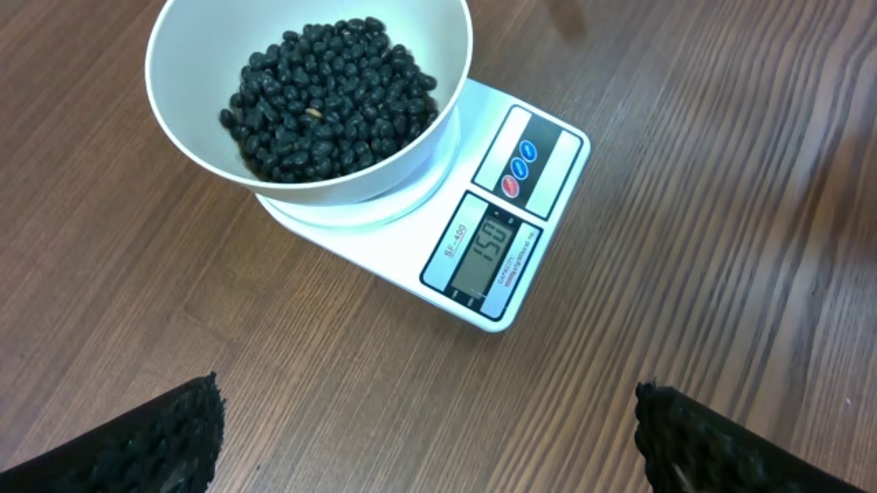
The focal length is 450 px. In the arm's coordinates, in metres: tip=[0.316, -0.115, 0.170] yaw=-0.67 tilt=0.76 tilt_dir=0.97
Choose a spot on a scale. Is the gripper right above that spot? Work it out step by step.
Scale: pixel (483, 236)
Spot straight below the gripper: (454, 393)
Error right in the picture ≈ 0.017 m
Error up in the picture ≈ 0.095 m
Picture right, in the arm's axes = (cos(yaw), sin(yaw)) = (cos(-0.67), sin(-0.67)) = (0.784, -0.621)
Picture up, in the arm's axes = (-sin(yaw), cos(yaw)) = (0.621, 0.784)
Move = error right × picture right + error up × picture up = 0.017 × (0.784, -0.621) + 0.095 × (0.621, 0.784) = (0.072, 0.064) m
Target = tip + move = (0.316, -0.115) + (0.072, 0.064) = (0.388, -0.051) m
Distance to move = √(0.072² + 0.064²) = 0.096 m
Lined up (within 0.02 m)? 0.096 ≥ 0.02, so no
